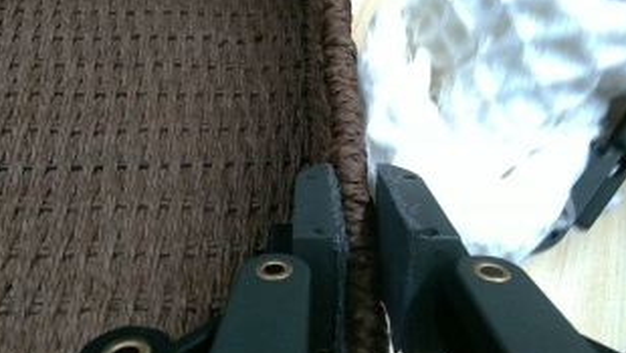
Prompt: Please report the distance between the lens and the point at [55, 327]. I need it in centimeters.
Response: Approximately 19.0 cm.

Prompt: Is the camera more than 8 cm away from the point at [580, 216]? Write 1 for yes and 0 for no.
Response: 1

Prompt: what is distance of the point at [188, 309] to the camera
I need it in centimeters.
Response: Approximately 19.7 cm.

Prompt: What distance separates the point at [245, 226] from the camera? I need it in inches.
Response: Approximately 8.6 in.

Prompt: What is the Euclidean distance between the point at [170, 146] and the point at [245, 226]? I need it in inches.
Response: Approximately 2.6 in.

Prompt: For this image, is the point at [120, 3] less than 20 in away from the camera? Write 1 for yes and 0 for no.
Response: 1

